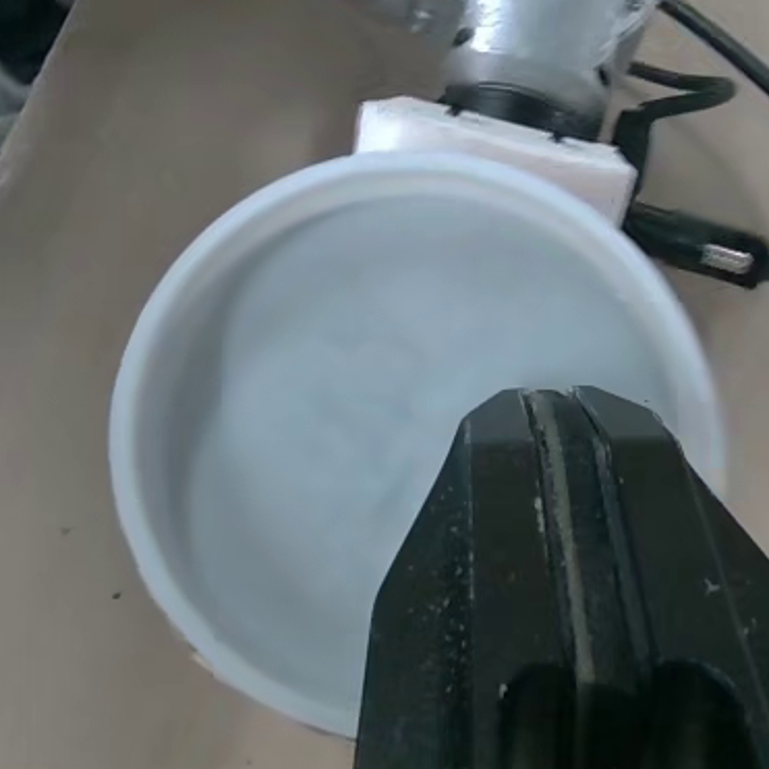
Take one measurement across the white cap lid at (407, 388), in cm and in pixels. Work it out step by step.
Actual size ≈ 6.7 cm
Edges: (138, 564), (631, 243)
Apparent size = √((631 − 138)² + (564 − 243)²) = 588 px
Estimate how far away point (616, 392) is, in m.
0.10
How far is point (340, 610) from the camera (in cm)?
9.9
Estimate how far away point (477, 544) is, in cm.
6.3
